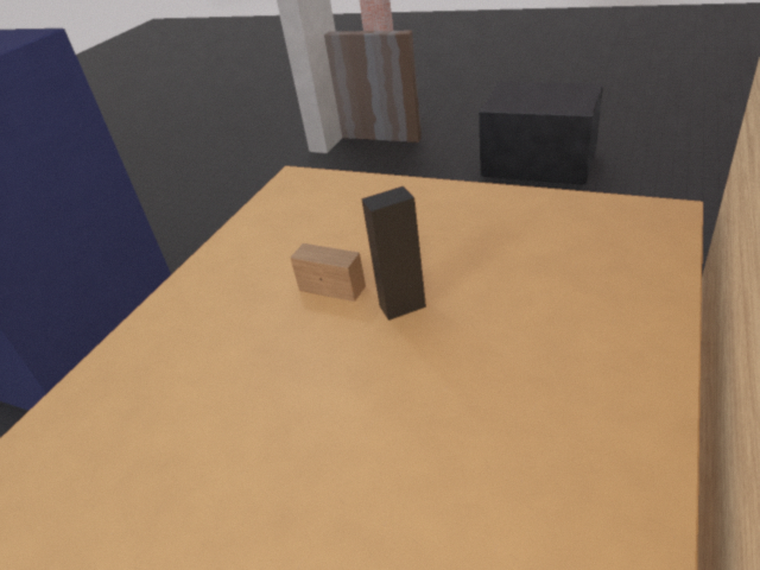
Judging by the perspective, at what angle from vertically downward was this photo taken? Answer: 52°
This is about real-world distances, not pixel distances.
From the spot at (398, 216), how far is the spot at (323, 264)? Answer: 15.6 cm
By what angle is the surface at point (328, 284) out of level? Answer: 90°
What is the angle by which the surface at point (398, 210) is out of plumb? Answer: 0°
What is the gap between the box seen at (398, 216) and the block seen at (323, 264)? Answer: 3.8 cm
